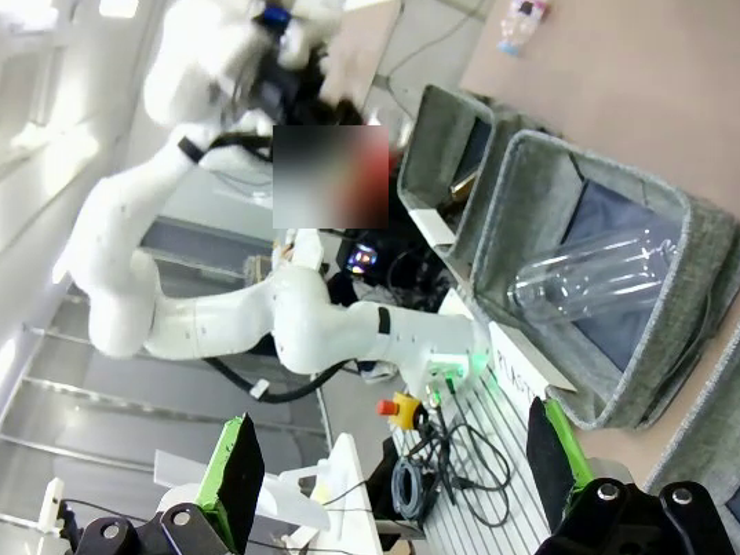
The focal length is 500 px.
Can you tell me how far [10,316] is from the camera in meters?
2.97

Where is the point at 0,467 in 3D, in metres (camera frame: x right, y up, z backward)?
(-2.456, -1.216, -2.520)

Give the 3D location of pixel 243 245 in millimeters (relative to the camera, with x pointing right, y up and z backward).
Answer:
(-1478, 378, -5753)

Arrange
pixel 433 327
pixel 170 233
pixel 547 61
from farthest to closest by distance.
pixel 170 233
pixel 433 327
pixel 547 61

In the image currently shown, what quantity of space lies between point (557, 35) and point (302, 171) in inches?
18.52

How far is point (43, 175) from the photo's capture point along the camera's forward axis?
10.051ft

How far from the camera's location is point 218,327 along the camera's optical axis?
78.1cm

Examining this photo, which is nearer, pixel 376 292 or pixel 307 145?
pixel 307 145

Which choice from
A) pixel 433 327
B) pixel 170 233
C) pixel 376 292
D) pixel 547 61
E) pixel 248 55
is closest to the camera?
pixel 248 55

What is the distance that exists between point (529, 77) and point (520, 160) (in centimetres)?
27.1

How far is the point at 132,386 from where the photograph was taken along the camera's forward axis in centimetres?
369.9

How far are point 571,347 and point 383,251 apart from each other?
2232mm

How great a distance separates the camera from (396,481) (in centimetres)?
104.5

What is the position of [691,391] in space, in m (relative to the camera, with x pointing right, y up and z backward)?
(0.292, -0.100, -0.384)

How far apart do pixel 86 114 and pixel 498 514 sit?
425.7cm

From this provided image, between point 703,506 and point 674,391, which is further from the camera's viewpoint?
point 674,391

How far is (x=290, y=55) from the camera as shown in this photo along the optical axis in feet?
1.77

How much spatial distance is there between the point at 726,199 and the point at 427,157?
0.58 metres

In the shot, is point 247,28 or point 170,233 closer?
point 247,28

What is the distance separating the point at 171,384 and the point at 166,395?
136 millimetres

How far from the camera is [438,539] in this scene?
0.92m

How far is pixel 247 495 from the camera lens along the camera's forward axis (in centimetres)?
12.6

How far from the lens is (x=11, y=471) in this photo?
2548mm
